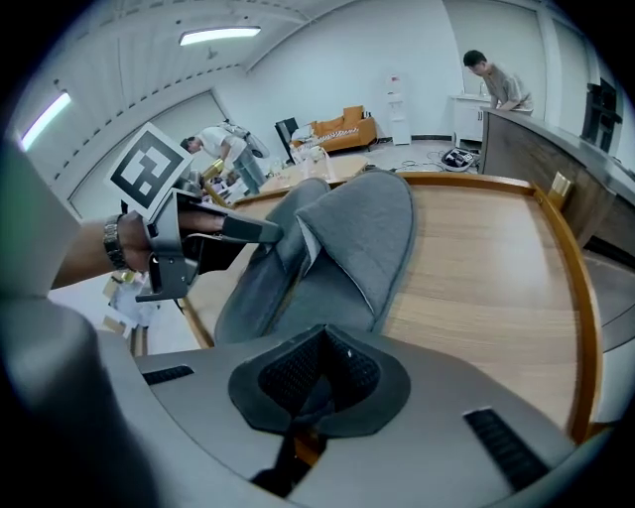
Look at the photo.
1. Quick one: depth of point column 242, row 157?
5.2 ft
2. So how far away from us is point column 266, row 125 in this picture?
9.3 ft
3. For this photo, is point column 333, row 144 or point column 287, row 247 closer to the camera?
Point column 287, row 247
